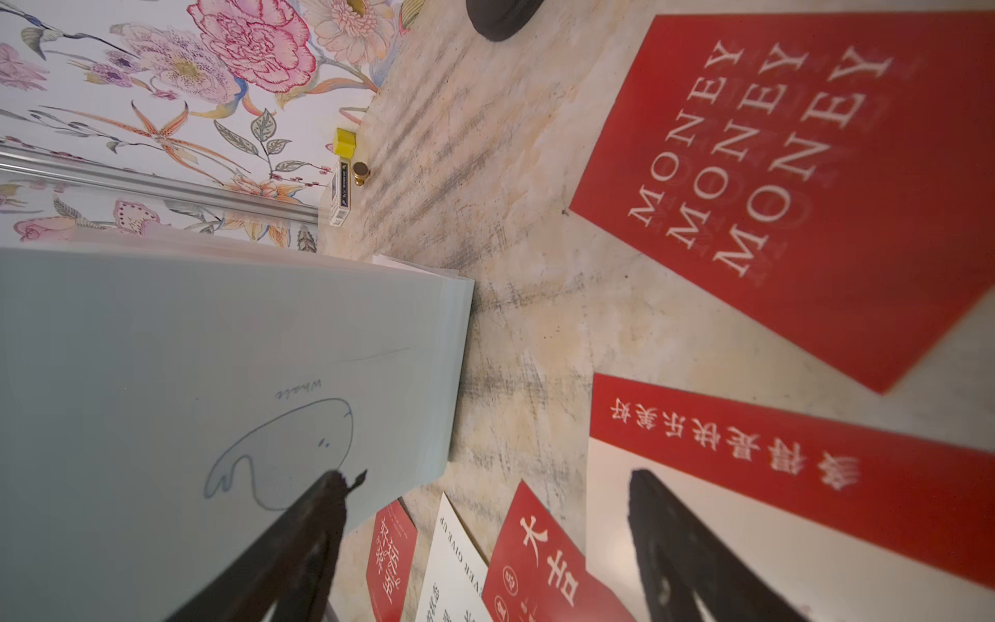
The MONEY card located at (x=781, y=177): how far in front of the fingers, along the direction the hand points? Use a full sentence.
=> Along the tool axis, the MONEY card located at (x=781, y=177) sits beyond the tool tip by 6.8 centimetres.
The MONEY card located at (x=781, y=177) is on the left or the right of the end effector? Use a full sentence.
=> For alignment with the MONEY card located at (x=781, y=177), the direction of travel is right.
I'm the arm. In my wrist camera, how far is the MONEY card located at (x=781, y=177) above or below where I'm pointing? Use a full sentence.
=> To bring the jaws onto the MONEY card located at (x=781, y=177) vertically in the wrist view, the gripper should travel 6.8 centimetres up.
